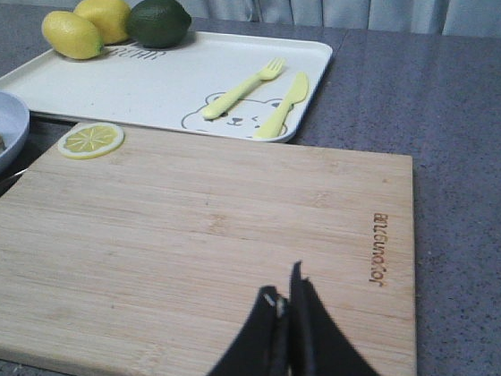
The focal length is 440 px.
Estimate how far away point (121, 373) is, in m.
0.24
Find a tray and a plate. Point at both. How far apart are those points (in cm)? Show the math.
Tray: pixel (159, 89), depth ≈ 52.9 cm
Plate: pixel (12, 113), depth ≈ 45.5 cm
Gap in the image plane ≈ 13.7 cm
Depth gap = 52.9 - 45.5 = 7.4 cm
Distance = √(gap in the image plane² + depth gap²) = √(13.7² + 7.4²) = 15.6 cm
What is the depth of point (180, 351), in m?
0.25
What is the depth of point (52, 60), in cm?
59.6
